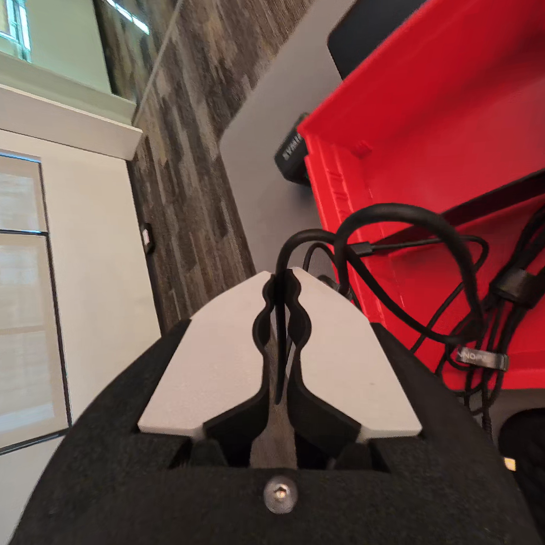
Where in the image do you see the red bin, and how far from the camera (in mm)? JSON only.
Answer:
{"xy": [461, 116], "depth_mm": 292}

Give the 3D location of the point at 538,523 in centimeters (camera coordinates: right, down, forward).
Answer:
(23.0, 21.9, 22.5)

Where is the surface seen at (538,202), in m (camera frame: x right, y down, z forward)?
(0.232, -0.059, 0.246)

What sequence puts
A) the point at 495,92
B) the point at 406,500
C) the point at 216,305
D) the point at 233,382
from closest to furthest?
1. the point at 406,500
2. the point at 233,382
3. the point at 216,305
4. the point at 495,92

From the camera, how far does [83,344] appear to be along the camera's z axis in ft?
7.289

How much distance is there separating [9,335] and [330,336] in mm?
2716

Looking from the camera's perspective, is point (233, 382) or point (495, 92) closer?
point (233, 382)

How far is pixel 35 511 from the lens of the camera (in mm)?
49

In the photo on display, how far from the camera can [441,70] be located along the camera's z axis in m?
0.272

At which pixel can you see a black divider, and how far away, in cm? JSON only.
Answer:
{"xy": [503, 196], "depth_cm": 22.2}

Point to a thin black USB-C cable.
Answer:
(390,206)

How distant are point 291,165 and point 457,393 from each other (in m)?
0.315

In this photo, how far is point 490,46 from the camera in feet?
0.836

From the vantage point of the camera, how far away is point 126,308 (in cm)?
252.1

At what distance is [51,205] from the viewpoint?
8.306ft

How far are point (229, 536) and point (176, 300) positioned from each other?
254.8 centimetres

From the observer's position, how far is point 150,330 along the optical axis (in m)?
2.555

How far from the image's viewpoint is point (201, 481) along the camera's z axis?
4.9 cm

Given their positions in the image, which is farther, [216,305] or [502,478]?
[216,305]

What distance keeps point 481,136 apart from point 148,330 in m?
2.693
